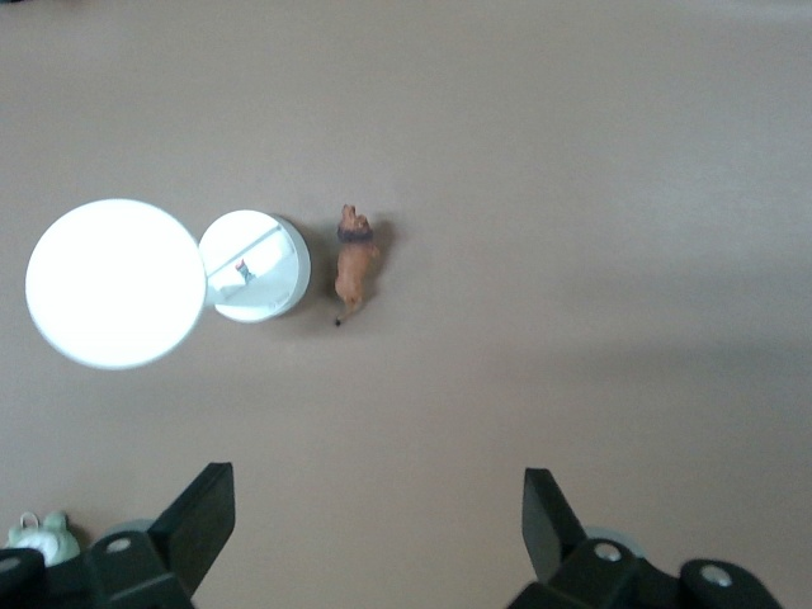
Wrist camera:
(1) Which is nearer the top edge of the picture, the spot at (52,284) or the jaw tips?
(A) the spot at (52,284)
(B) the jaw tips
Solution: A
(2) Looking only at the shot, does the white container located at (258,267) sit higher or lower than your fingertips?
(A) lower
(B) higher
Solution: B
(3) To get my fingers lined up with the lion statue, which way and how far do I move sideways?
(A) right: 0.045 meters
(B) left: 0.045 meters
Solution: B
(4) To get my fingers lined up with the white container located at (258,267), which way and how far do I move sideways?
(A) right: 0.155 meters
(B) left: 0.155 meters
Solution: B
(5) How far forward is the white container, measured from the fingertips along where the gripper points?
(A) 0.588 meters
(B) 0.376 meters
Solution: B
